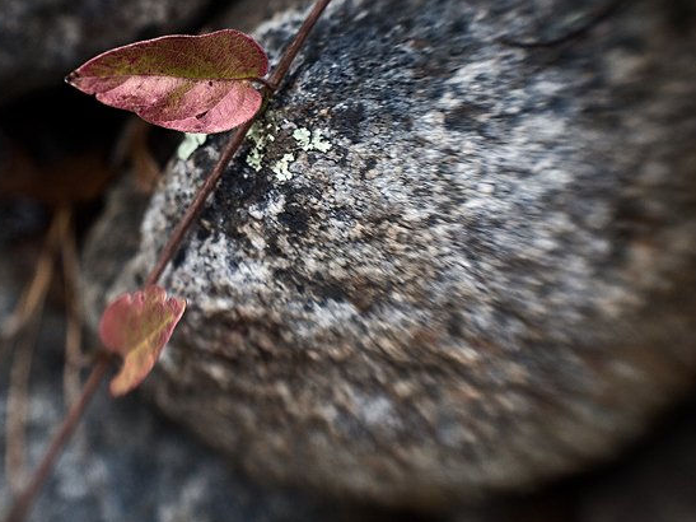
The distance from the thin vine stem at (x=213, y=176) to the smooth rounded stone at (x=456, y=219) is 4.8 cm.
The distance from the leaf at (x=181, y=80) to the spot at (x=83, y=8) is 6.0 cm.
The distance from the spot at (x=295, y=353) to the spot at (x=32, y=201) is 10.0 cm.
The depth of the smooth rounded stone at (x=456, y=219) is 13.8 cm.
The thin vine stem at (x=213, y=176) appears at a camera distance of 13.9 cm.
